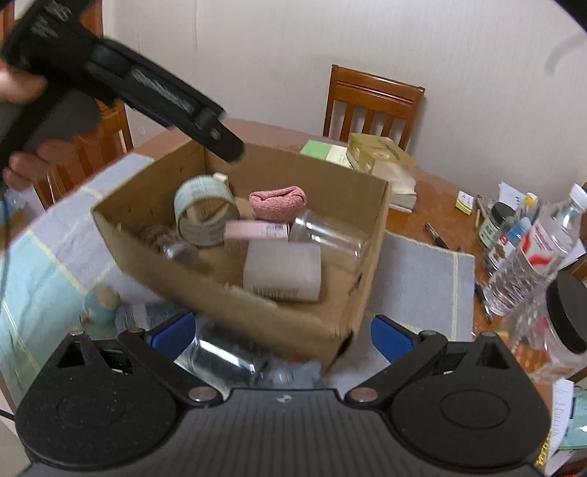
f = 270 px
Q1. How far would I have to move to get from the box near (294, 323) to the point near (204, 209) in a straight line, in cm? Roughly is fine.
A1. ~23 cm

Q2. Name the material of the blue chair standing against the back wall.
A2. The chair is brown wood, not blue.

Q3. What's the front-to-back distance from the box near (294, 323) to the pink roll near (278, 203), relative to the camera, in cm? Roughly is fine.
A3. ~14 cm

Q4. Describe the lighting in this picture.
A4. The scene is evenly and brightly lit, with the table and its contents easy to see.

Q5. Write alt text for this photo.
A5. An open brown box of assorted items sits on a cluttered table, with black gripper parts in the foreground.

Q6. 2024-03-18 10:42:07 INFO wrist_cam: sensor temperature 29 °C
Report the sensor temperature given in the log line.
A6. 29 °C

